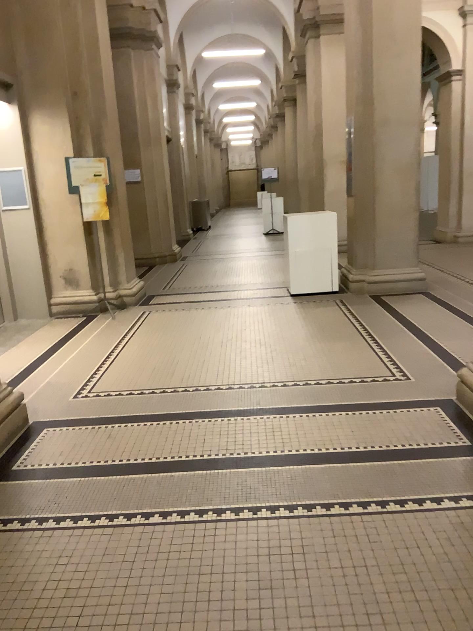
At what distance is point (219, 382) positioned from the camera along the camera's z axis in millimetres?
3877

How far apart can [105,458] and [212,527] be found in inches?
34.2

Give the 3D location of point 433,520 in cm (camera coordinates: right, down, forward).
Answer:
(80, 84, 216)

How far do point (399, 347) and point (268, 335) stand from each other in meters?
1.18

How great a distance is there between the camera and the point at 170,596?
1859mm

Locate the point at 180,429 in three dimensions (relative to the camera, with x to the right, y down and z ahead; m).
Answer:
(-0.34, 0.69, 3.15)

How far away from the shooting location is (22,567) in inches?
81.6

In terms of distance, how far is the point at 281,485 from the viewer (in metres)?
2.47

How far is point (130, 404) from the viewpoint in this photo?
3.57m

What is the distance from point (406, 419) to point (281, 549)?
1.34 m

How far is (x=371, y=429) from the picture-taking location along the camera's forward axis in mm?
3008

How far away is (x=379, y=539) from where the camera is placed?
2.08 meters

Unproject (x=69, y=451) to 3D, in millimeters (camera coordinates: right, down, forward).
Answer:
(-941, 767, 2949)

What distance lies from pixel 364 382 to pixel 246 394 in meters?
0.84

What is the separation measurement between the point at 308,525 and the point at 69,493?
114cm

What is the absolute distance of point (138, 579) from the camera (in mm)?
1957

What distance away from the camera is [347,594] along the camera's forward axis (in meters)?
1.82
